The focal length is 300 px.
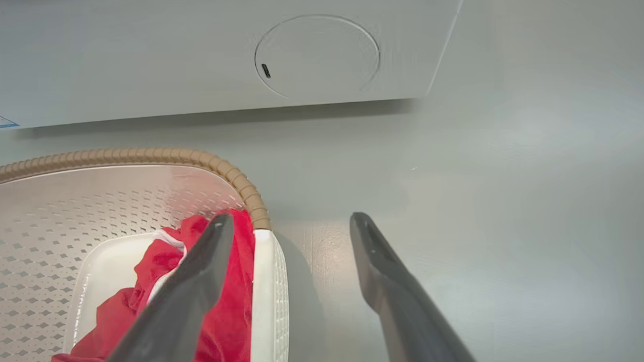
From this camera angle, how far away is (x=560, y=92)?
323 millimetres

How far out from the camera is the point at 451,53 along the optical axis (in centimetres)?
35.5

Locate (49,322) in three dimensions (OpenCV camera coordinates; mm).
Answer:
(-275, 142, 266)

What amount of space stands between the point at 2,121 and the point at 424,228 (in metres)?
0.476

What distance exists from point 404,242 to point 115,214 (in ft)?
0.927

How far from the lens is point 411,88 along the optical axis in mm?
246

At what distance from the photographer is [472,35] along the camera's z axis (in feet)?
1.192

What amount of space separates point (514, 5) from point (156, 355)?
48.6 centimetres

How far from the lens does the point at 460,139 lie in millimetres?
316

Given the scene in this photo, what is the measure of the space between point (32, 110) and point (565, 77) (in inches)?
22.23

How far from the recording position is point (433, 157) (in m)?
0.312

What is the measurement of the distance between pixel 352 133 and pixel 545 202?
19.4 centimetres

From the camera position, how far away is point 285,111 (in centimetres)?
35.0

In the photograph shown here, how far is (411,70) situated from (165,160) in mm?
188

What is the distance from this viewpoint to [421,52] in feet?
0.685

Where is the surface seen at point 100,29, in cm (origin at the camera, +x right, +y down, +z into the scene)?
(-14.6, -10.1, 18.4)

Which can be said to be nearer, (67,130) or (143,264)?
(143,264)

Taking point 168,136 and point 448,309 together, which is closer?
point 448,309

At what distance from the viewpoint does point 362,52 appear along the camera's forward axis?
0.210m

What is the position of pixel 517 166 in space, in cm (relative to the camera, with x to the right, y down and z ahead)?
(18.9, -1.4, 29.8)

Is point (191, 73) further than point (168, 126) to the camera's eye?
No
